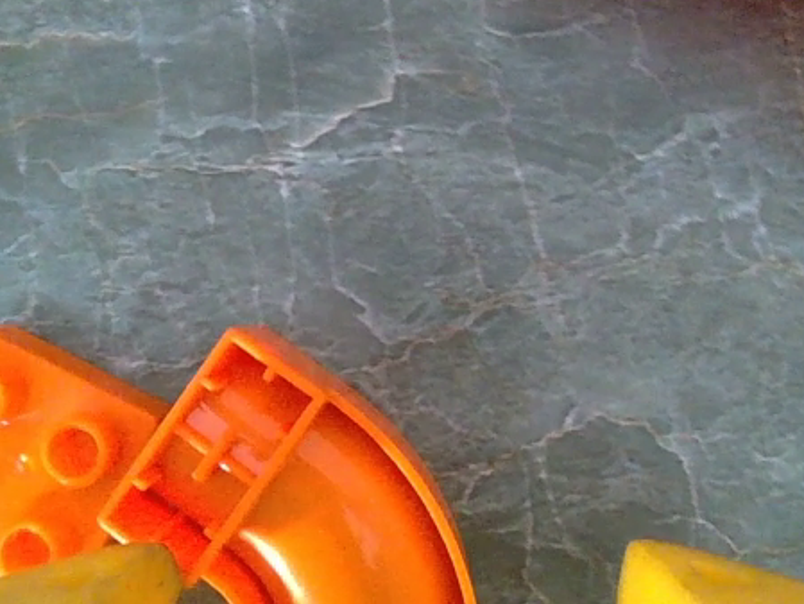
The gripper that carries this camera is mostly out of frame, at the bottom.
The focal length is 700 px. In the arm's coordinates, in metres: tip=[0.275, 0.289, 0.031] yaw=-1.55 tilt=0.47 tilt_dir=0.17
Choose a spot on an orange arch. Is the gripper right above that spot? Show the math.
Orange arch: at (330, 551)
Going straight down, the gripper lands at: (394, 569)
Gap right in the picture ≈ -0.009 m
Gap up in the picture ≈ 0.002 m
Picture right, in the arm's axes = (cos(yaw), sin(yaw)) = (cos(-1.55), sin(-1.55)) = (0.021, -1.000)
Picture up, in the arm's axes = (-sin(yaw), cos(yaw)) = (1.000, 0.021)
Move = gap right · picture right + gap up · picture up = -0.009 · (0.021, -1.000) + 0.002 · (1.000, 0.021) = (0.002, 0.009) m
Goal = tip + move = (0.275, 0.289) + (0.002, 0.009) = (0.277, 0.298) m
Length of the move = √(0.002² + 0.009²) = 0.009 m
Lined up (within 0.02 m)? 0.009 < 0.02, so yes
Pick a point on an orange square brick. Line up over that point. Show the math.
Orange square brick: at (15, 470)
Going straight down, the gripper lands at: (394, 569)
Gap right in the picture ≈ -0.055 m
Gap up in the picture ≈ 0.013 m
Picture right, in the arm's axes = (cos(yaw), sin(yaw)) = (cos(-1.55), sin(-1.55)) = (0.021, -1.000)
Picture up, in the arm's axes = (-sin(yaw), cos(yaw)) = (1.000, 0.021)
Move = gap right · picture right + gap up · picture up = -0.055 · (0.021, -1.000) + 0.013 · (1.000, 0.021) = (0.012, 0.055) m
Goal = tip + move = (0.275, 0.289) + (0.012, 0.055) = (0.287, 0.344) m
Length of the move = √(0.012² + 0.055²) = 0.056 m
Lined up to begin with (within 0.02 m)? 0.056 ≥ 0.02, so no
